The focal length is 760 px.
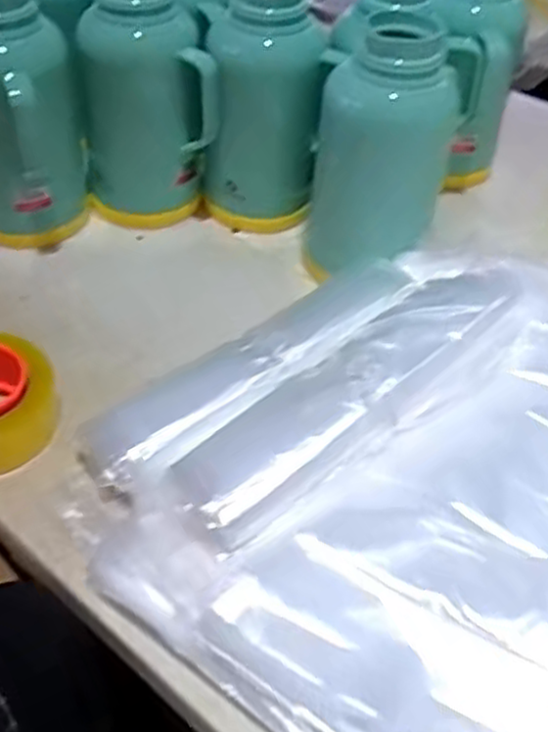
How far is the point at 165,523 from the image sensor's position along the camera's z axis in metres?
0.567

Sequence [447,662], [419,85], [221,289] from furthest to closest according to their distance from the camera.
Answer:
[221,289]
[419,85]
[447,662]

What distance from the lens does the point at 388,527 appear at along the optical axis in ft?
1.799

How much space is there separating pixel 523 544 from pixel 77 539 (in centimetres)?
33.0

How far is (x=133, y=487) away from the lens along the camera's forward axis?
59.5cm

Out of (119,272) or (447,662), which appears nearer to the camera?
(447,662)

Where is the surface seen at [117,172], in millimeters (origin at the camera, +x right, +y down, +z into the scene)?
(-191, -235, 905)

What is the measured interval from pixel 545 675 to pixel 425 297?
12.53 inches

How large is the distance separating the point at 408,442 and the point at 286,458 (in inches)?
4.34

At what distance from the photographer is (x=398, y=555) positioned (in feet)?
1.767

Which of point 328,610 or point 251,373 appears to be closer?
point 328,610

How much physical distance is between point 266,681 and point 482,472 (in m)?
0.214

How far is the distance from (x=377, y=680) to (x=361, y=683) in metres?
0.010

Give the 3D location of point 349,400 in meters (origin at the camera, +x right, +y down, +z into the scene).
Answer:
(0.059, 0.026, 0.596)

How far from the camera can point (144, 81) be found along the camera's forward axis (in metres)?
0.806

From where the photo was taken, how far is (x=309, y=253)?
32.48 inches

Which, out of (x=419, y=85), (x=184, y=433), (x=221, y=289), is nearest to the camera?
(x=184, y=433)

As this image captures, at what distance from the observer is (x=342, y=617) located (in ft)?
1.706

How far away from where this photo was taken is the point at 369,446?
595 millimetres

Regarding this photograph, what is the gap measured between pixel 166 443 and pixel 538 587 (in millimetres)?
286

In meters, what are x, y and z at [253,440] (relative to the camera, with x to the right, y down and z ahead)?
(-0.015, 0.056, 0.580)

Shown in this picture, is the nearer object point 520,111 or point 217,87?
point 217,87

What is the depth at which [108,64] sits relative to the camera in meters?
0.775
